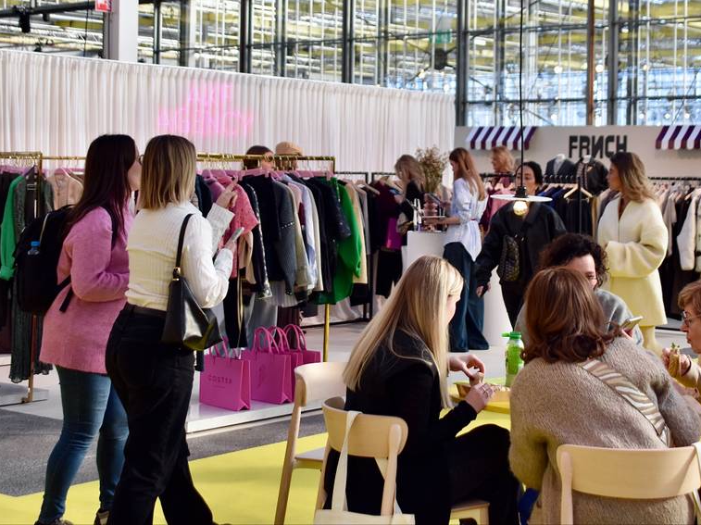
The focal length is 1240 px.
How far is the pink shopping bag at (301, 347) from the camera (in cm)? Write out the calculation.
Endpoints: (294, 324), (308, 364)
True size ≈ 25.6 cm
Size in pixels = √((308 - 294)² + (364 - 324)²) = 42 px
Distance = focal length × true size / size in pixels = 1240 × 25.6 / 42 = 755.8 cm
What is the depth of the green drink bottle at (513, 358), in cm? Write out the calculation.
Endpoints: (512, 331), (510, 385)
True size ≈ 21.1 cm
Size in pixels = √((512 - 510)² + (385 - 331)²) = 54 px
Distance = focal length × true size / size in pixels = 1240 × 21.1 / 54 = 484.5 cm
